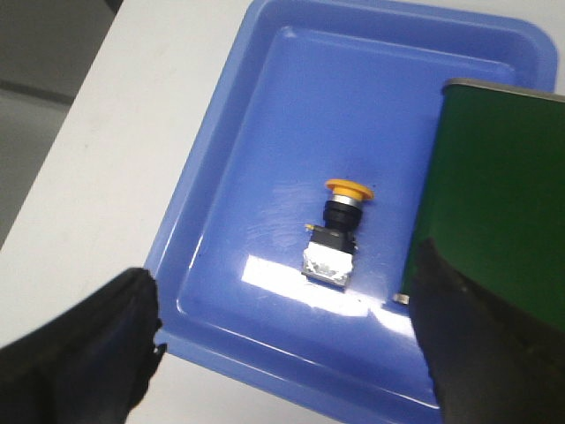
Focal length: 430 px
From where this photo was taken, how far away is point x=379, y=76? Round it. 0.38 metres
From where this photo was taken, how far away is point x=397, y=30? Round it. 0.37 metres
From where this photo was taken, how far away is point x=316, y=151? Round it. 0.37 metres
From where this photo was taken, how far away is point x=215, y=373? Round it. 0.32 metres
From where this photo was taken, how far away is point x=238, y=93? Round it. 0.37 metres
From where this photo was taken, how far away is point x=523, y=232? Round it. 0.26 metres
